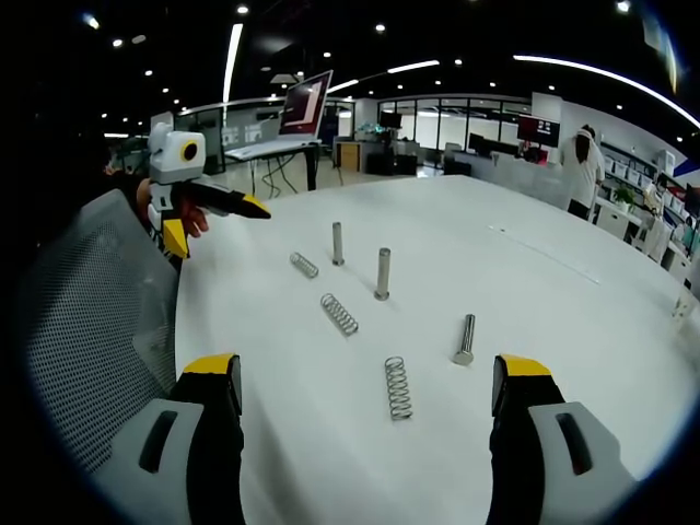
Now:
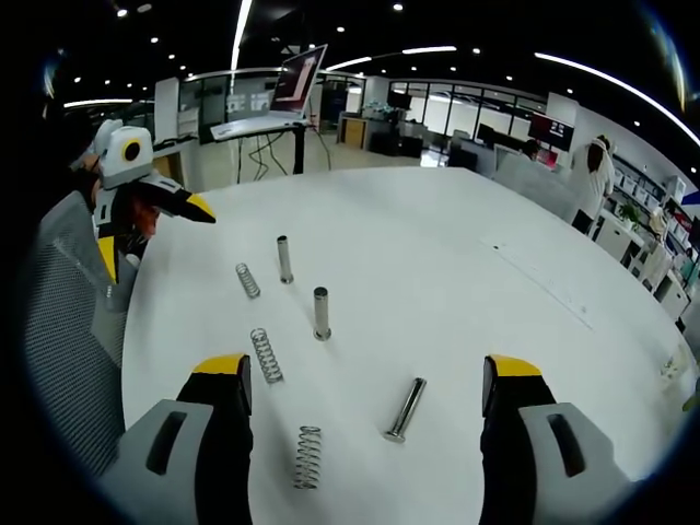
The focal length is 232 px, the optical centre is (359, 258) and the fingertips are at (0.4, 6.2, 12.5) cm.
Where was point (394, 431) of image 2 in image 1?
[463, 350]
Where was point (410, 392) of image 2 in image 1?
[466, 324]
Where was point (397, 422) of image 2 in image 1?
[463, 345]
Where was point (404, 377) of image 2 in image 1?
[456, 318]
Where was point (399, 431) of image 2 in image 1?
[467, 349]
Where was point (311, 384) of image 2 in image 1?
[383, 331]
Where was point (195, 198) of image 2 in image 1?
[249, 197]
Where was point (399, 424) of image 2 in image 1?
[466, 345]
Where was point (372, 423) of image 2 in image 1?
[441, 353]
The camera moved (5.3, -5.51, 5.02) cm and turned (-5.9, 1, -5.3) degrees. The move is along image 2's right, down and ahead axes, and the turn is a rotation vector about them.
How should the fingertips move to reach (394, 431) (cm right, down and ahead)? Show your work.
Match in image 1: (463, 350)
Lens distortion: too large to triangulate
Estimated depth ≈ 13.6 cm
Right of the camera ≈ 2.6 cm
Down from the camera ≈ 12.8 cm
From the fingertips = (right, down, depth) - fingertips = (2.6, 12.8, 13.6) - (0.4, 6.2, 12.5) = (2.2, 6.6, 1.1) cm
Between the fingers? no
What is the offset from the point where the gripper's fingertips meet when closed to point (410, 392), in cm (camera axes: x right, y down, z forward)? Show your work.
Match in image 1: (466, 324)
Lens distortion: too large to triangulate
Estimated depth ≈ 16.7 cm
Right of the camera ≈ 4.2 cm
Down from the camera ≈ 11.1 cm
From the fingertips = (right, down, depth) - fingertips = (4.2, 11.1, 16.7) - (0.4, 6.2, 12.5) = (3.8, 4.9, 4.2) cm
Between the fingers? no
